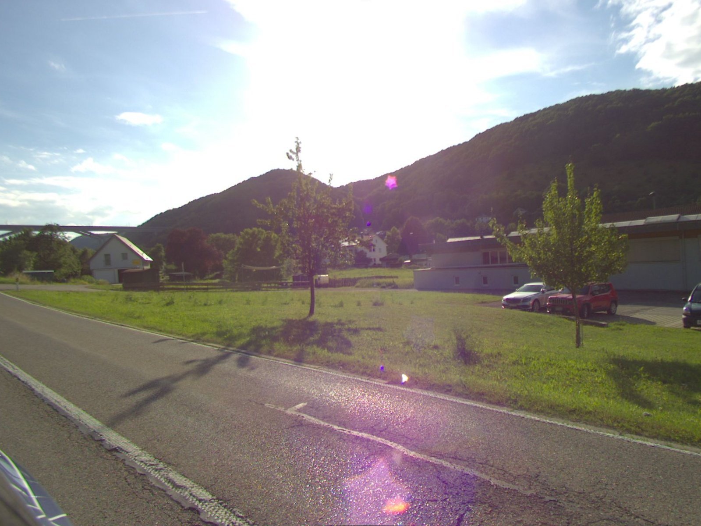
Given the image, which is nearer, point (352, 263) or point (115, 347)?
point (115, 347)

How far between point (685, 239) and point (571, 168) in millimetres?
25329

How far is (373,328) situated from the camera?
43.5ft

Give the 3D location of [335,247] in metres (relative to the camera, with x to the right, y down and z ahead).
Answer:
(-0.60, -0.60, 17.73)

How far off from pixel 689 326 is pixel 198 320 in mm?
18317

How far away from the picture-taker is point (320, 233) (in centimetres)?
1821

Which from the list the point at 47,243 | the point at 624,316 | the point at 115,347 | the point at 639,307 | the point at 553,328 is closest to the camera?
the point at 115,347

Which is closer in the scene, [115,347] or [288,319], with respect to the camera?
[115,347]

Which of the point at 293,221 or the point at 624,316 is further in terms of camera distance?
the point at 624,316

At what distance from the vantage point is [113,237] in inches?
3164

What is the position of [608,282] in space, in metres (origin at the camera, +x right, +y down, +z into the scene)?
(6.24, 0.47, 10.33)

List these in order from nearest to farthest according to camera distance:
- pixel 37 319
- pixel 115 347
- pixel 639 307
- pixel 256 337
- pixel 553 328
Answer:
pixel 115 347
pixel 256 337
pixel 37 319
pixel 553 328
pixel 639 307

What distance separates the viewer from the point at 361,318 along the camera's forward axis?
17.0 metres

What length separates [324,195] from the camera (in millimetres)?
17806

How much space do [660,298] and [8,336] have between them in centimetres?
3289

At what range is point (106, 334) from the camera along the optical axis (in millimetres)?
10335

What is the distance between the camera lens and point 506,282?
127 ft

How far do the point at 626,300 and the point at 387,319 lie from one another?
2024cm

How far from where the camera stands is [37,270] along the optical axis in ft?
214

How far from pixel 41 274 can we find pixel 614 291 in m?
63.6

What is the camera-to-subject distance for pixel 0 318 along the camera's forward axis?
47.4 ft

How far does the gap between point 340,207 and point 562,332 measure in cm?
958

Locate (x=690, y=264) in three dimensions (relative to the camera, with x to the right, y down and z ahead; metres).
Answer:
(23.34, 0.10, 29.08)
